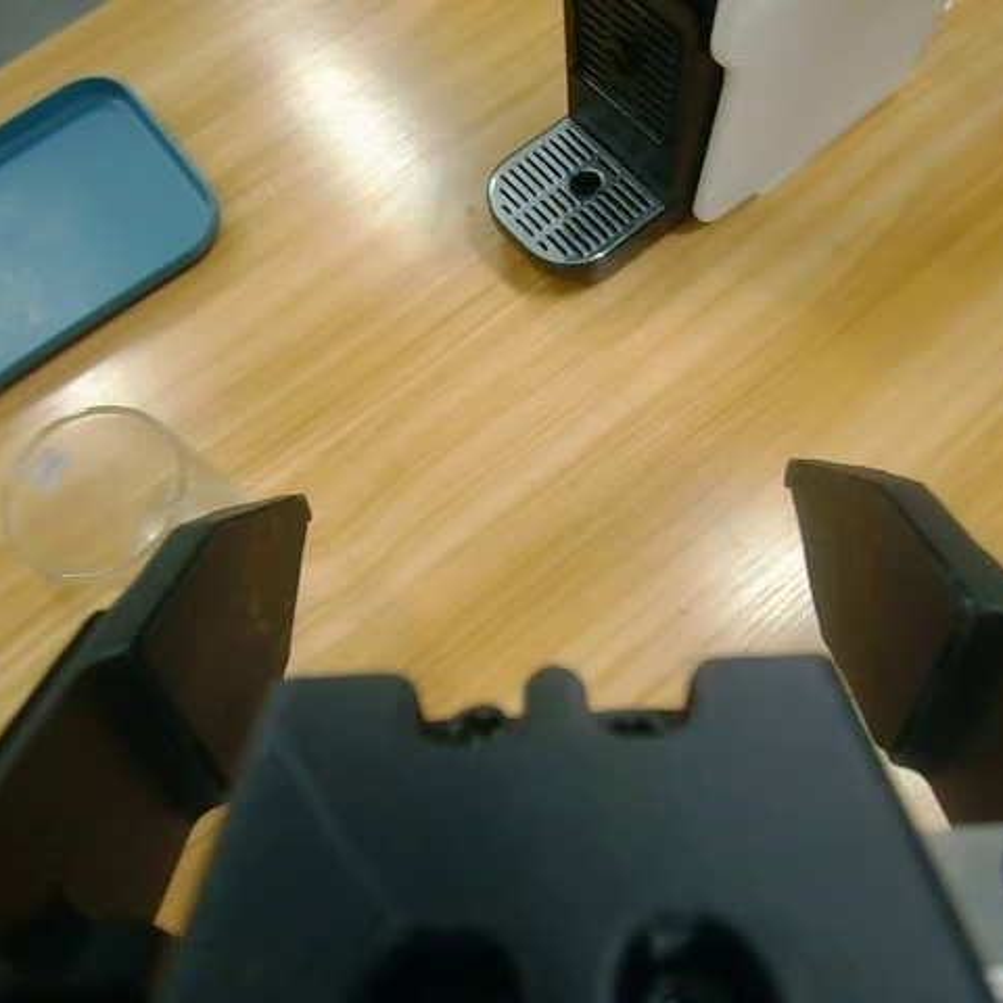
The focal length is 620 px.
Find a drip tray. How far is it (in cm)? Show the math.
Position in the image: (565, 199)
Edges: (518, 151), (624, 257)
Span in the image = sqrt((624 - 518)^2 + (257 - 151)^2) = 150 px
True span ≈ 8.6 cm
Distance from the camera = focal length * true span / span in the image = 620 * 8.6 / 150 = 35.5 cm
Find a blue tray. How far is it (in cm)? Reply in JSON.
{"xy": [51, 224], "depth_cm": 36.5}
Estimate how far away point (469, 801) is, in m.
0.048
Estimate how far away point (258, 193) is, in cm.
37.2
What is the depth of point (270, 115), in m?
0.386
